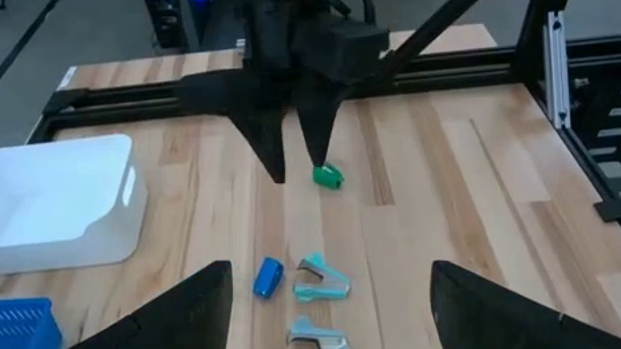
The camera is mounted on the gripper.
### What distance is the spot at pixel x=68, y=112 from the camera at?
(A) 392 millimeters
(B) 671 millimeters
B

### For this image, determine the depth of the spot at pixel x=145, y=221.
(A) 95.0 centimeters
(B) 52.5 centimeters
B

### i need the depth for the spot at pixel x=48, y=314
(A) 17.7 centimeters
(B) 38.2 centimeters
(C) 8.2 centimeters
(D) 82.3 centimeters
B

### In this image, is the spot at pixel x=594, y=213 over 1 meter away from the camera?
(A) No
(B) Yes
A

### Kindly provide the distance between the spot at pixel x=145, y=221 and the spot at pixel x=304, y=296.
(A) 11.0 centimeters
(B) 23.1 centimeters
B

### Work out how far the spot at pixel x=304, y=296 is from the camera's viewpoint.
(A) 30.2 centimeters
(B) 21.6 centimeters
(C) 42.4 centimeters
C

